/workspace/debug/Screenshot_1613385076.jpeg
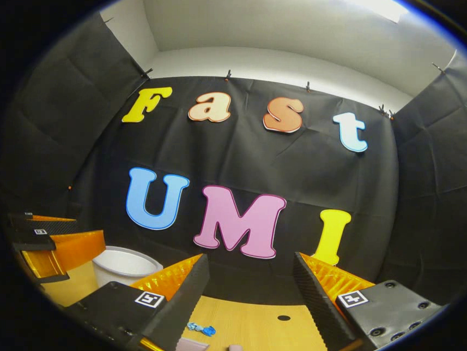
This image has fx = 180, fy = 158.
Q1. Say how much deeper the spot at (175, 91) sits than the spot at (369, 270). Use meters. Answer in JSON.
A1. {"result_m": 0.380}

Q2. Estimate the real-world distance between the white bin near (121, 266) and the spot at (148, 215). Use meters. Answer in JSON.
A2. {"result_m": 0.278}

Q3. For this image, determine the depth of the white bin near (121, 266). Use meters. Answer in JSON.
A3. {"result_m": 0.415}

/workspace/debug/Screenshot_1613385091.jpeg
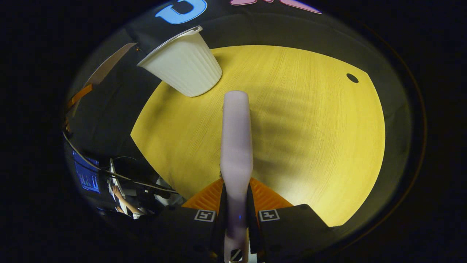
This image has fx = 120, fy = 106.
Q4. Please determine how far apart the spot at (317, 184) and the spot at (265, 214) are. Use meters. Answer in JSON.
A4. {"result_m": 0.183}

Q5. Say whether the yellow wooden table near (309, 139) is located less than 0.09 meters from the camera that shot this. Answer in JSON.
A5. {"result": false}

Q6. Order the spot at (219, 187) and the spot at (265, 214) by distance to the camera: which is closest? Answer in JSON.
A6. {"result": "spot at (265, 214)"}

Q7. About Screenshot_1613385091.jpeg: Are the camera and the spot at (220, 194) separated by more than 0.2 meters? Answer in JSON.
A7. {"result": false}

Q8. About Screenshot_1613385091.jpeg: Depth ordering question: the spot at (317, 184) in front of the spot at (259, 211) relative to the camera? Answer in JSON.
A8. {"result": false}

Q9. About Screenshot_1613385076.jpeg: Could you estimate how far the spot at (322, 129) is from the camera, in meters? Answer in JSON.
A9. {"result_m": 0.742}

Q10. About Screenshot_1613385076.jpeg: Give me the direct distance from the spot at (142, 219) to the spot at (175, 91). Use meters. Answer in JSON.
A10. {"result_m": 0.803}

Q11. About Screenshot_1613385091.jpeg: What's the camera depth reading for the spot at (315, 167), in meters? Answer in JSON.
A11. {"result_m": 0.180}

